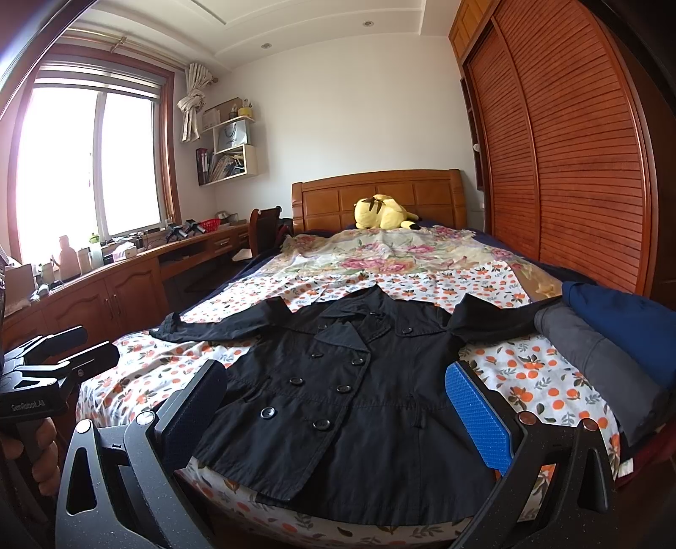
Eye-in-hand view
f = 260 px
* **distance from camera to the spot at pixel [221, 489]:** 19.8 centimeters
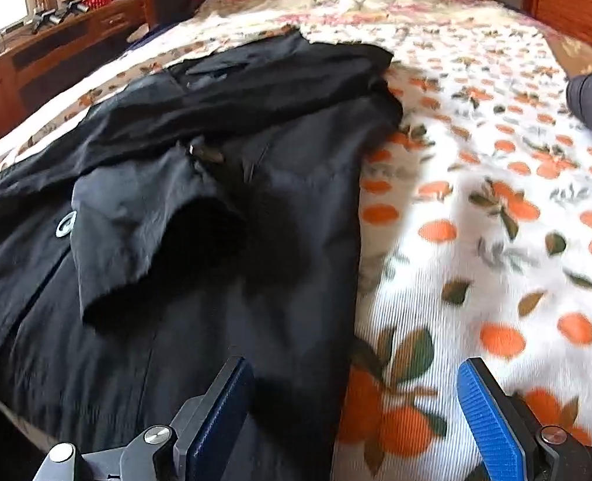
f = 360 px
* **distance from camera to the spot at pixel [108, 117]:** 36.7 centimeters
